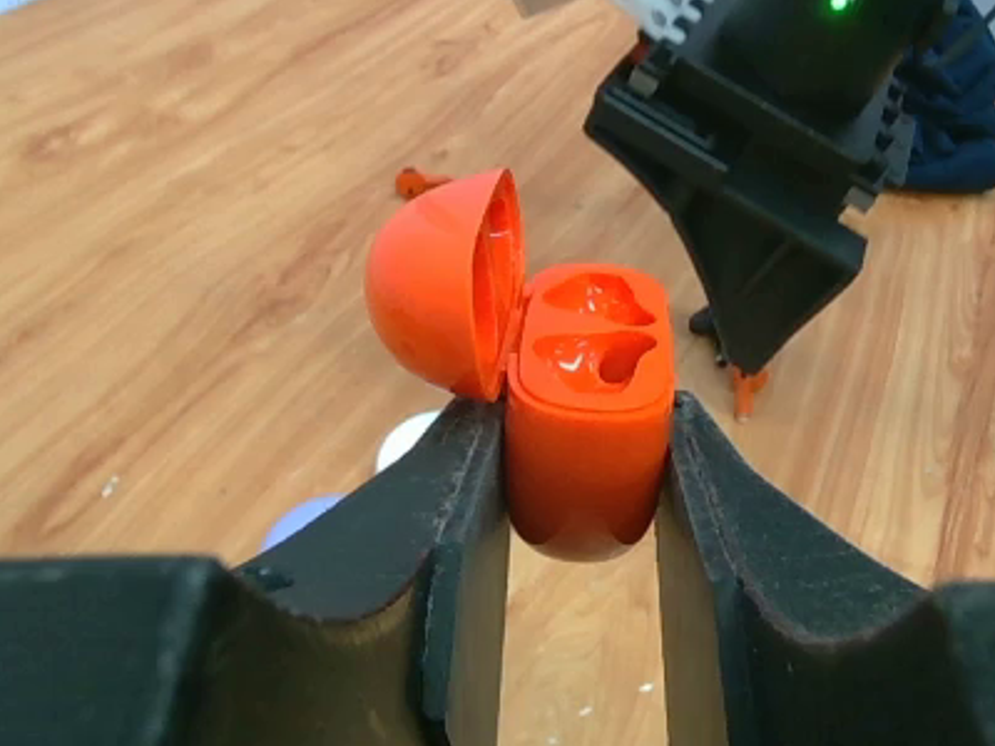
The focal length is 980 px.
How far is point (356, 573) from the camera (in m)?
0.08
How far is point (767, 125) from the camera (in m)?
0.31
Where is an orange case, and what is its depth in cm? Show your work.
Location: (578, 341)
Edge pixels: (434, 190), (656, 502)
Size in pixels = sqrt((656 - 434)^2 + (502 - 190)^2) = 383 px
Physical size ≈ 4.8 cm
Depth = focal length * physical size / size in pixels = 980 * 4.8 / 383 = 12.3 cm
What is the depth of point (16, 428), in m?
0.37
